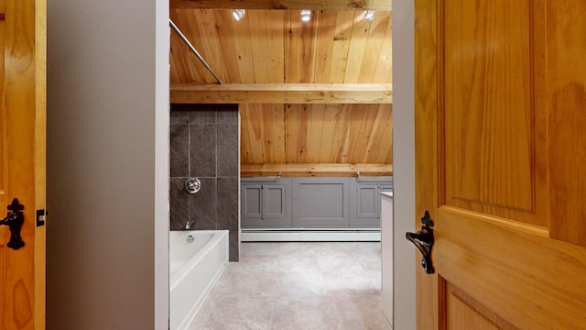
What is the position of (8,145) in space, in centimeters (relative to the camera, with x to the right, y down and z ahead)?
(-96, -7, 96)

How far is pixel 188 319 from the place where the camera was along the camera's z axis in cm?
222

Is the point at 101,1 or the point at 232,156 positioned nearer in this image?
the point at 101,1

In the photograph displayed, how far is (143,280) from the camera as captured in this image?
3.91 feet

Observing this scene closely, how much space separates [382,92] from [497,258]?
10.2ft

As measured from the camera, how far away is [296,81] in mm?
3496

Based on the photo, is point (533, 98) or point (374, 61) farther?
point (374, 61)

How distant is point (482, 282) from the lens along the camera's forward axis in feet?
2.14

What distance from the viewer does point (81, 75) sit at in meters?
1.21

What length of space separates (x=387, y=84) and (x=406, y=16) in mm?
2273

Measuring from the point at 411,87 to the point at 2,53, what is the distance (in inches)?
61.0

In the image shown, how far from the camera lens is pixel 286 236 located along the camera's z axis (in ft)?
15.4

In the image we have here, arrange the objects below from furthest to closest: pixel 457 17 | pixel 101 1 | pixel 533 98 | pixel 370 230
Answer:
pixel 370 230 > pixel 101 1 > pixel 457 17 > pixel 533 98

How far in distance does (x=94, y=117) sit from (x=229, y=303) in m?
2.00

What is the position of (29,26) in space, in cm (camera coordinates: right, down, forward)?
(-89, -47, 95)

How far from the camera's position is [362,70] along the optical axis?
335 cm

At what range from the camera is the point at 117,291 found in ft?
3.92

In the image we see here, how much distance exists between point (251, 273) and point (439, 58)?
308cm

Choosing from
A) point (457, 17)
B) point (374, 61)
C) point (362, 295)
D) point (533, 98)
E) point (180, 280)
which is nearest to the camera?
point (533, 98)

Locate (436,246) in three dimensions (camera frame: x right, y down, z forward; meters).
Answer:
(0.43, 0.24, 0.85)

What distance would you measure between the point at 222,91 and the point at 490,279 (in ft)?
11.1

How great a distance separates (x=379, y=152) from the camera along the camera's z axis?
15.1ft
